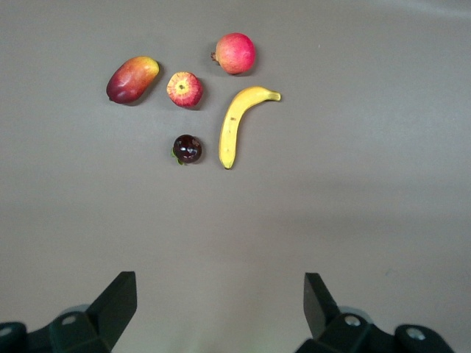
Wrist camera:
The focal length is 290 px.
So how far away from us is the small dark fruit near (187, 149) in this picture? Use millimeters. 587 mm
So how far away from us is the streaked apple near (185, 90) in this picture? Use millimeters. 558 mm
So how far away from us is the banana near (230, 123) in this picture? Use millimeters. 588 mm
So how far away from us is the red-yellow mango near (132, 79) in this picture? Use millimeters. 568 mm
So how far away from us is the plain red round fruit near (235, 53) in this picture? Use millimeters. 539 mm
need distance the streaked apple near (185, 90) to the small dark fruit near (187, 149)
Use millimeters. 118 mm
